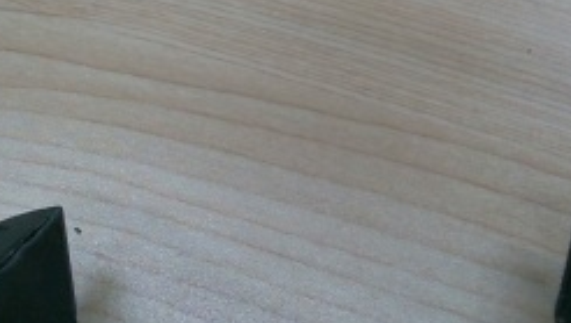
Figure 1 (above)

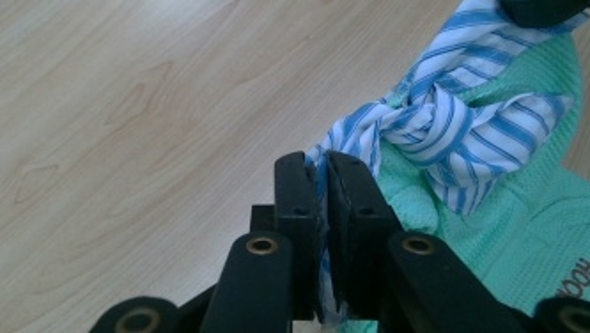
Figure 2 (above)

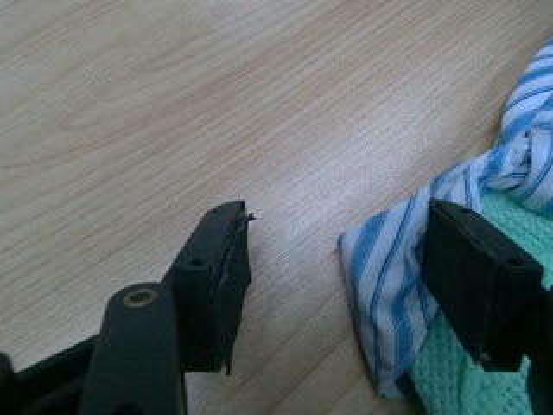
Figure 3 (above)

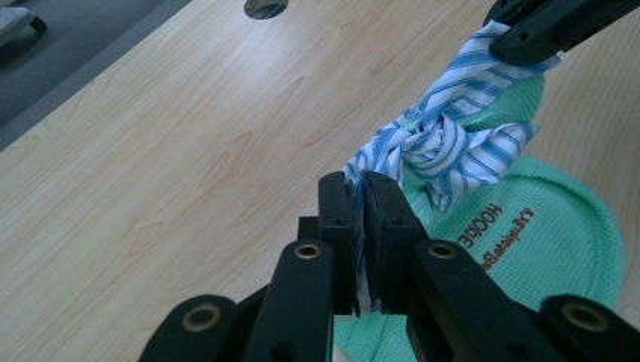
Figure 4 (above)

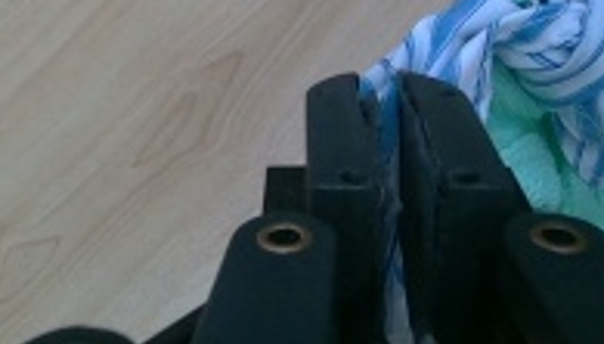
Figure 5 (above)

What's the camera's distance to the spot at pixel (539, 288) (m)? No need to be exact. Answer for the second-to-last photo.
0.19

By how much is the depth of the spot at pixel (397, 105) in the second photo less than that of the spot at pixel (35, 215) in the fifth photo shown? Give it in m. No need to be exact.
0.15

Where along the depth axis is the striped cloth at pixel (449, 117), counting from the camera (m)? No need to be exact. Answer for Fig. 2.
0.10

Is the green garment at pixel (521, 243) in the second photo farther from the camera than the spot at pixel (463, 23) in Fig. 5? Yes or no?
Yes.

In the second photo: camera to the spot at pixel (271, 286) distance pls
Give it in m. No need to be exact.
0.06

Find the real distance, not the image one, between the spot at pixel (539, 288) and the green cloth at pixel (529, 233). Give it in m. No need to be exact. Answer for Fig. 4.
0.03

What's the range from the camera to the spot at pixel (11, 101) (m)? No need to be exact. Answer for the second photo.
0.24

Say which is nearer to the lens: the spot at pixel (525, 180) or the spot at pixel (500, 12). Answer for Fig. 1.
spot at pixel (525, 180)

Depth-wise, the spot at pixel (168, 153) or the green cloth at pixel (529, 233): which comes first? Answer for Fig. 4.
green cloth at pixel (529, 233)

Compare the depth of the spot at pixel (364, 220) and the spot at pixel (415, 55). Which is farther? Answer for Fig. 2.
spot at pixel (415, 55)

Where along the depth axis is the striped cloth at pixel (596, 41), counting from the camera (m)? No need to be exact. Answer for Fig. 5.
0.10

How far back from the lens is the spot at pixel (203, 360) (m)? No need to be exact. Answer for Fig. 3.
0.07

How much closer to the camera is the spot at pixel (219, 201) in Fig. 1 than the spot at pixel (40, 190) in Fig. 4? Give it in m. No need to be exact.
0.17

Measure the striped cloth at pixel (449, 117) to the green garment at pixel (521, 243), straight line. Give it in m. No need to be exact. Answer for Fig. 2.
0.15

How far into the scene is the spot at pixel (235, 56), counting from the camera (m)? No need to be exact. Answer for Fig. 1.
0.12

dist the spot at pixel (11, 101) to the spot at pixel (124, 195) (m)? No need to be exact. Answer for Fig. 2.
0.11

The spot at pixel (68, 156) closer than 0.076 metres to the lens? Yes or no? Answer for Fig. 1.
No.

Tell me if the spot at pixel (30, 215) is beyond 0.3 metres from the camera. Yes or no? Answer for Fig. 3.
No.

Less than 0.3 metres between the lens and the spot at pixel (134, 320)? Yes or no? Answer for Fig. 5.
Yes.

